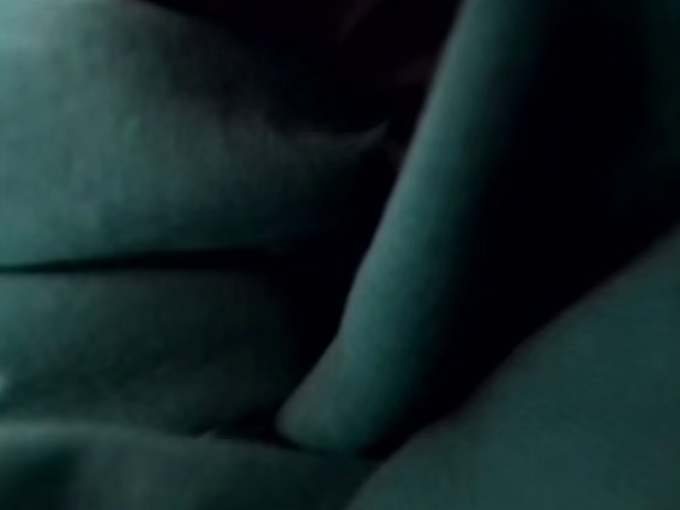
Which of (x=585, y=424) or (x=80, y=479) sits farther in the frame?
(x=80, y=479)

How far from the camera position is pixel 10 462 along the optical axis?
59mm

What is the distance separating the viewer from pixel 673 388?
0.036 m

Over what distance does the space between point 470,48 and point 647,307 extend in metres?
0.036

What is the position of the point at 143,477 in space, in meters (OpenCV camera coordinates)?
(-0.033, 0.037, 0.060)

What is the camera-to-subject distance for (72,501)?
2.28 inches

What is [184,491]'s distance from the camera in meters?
0.058

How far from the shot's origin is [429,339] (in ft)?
0.180

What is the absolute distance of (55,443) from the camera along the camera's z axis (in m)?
0.064

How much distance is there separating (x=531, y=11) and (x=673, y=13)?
1.6 centimetres

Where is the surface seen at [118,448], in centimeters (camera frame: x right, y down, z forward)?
(-3.9, 3.4, 6.4)

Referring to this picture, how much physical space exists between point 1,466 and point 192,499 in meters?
0.032

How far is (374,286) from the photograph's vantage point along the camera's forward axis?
2.29 inches

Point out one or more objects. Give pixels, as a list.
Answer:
- cloth [193,219]

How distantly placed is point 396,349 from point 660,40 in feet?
0.160

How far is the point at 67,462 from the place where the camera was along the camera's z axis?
6.2 cm

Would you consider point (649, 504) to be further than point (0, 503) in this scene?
No
